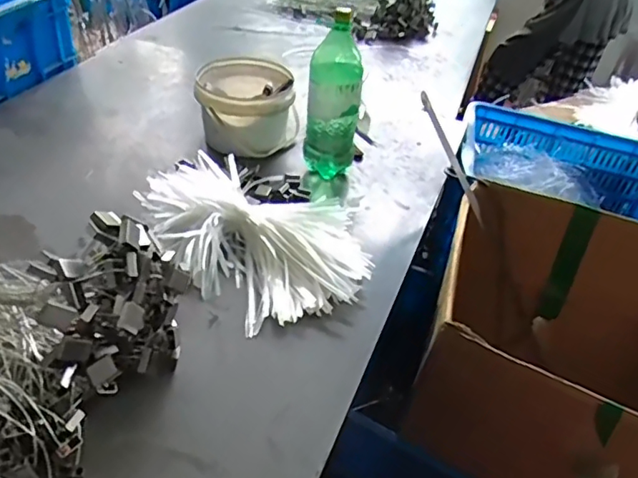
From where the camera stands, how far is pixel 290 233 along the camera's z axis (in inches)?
35.69

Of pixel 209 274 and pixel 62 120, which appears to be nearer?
pixel 209 274

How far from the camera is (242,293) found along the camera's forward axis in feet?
2.86

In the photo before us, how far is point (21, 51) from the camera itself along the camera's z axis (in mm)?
1366

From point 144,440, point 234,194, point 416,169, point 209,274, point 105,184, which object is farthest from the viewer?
point 416,169

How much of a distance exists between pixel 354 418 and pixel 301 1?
1.78 m

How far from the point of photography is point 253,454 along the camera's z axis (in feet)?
2.10

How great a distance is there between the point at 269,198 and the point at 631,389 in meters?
0.89

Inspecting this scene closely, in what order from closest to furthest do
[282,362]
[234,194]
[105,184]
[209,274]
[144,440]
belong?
1. [144,440]
2. [282,362]
3. [209,274]
4. [234,194]
5. [105,184]

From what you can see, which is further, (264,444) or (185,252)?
(185,252)

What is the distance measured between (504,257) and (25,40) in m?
1.27

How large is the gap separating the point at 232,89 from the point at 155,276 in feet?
2.33

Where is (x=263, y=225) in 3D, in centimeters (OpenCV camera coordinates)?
(-9.3, -2.3, 92.7)

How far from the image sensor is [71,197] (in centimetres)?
106.3

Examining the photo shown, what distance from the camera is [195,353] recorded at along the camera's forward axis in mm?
760

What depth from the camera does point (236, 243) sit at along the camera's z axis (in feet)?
3.13

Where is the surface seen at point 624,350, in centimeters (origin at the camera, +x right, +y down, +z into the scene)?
(66.8, 24.3, 120.6)

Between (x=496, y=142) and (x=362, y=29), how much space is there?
72.3 centimetres

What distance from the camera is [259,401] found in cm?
70.3

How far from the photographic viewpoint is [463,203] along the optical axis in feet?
3.75

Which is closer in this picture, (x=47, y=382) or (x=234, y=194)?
(x=47, y=382)

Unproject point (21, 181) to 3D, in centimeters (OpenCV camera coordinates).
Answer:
(-59.1, -11.4, 109.5)

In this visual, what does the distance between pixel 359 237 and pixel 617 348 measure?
67.9 cm
